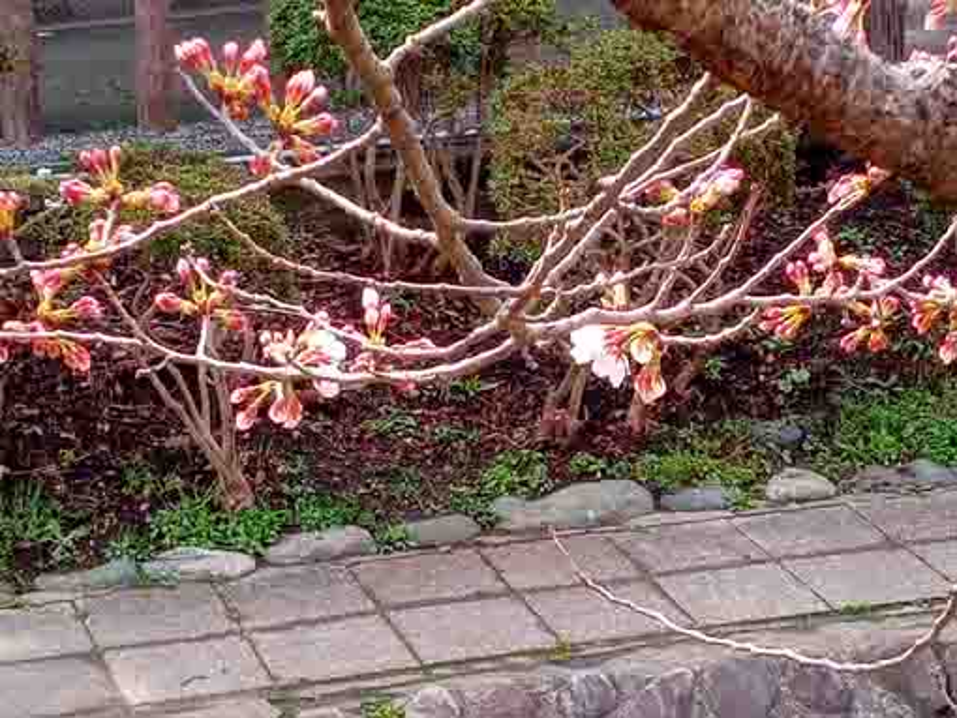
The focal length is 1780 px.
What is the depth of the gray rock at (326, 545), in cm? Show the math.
Opposite edges: (263, 556), (373, 538)
Physical size ≈ 33.5 cm
Size in the image = √((373 − 263)² + (556 − 538)²) = 111 px
Depth = focal length × physical size / size in the image = 1780 × 33.5 / 111 = 537.2 cm
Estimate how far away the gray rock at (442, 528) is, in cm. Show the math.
Opposite edges: (407, 535), (479, 525)
Physical size ≈ 22.8 cm
Size in the image = √((479 − 407)² + (535 − 525)²) = 73 px
Depth = focal length × physical size / size in the image = 1780 × 22.8 / 73 = 555.9 cm
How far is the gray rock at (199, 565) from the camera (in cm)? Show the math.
Opposite edges: (142, 564), (256, 563)
Physical size ≈ 33.5 cm
Size in the image = √((256 − 142)² + (564 − 563)²) = 114 px
Depth = focal length × physical size / size in the image = 1780 × 33.5 / 114 = 523.1 cm
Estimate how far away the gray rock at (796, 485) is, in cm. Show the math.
Opposite edges: (764, 491), (836, 487)
Physical size ≈ 24.0 cm
Size in the image = √((836 − 764)² + (491 − 487)²) = 72 px
Depth = focal length × physical size / size in the image = 1780 × 24.0 / 72 = 593.3 cm
